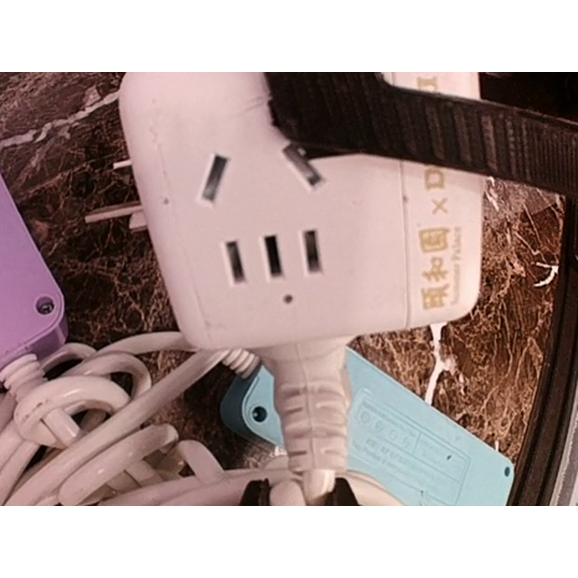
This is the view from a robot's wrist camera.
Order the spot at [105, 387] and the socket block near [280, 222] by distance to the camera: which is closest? The socket block near [280, 222]
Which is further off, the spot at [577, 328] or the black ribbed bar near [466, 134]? The spot at [577, 328]
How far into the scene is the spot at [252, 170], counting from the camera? 62 mm
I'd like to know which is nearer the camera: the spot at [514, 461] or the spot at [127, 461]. The spot at [127, 461]
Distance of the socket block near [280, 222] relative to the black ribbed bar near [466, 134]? 31 mm
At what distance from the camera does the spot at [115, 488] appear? 115 mm
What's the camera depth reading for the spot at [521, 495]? 238 mm
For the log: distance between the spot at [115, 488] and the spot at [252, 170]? 107 mm
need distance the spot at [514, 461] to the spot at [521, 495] 27 mm
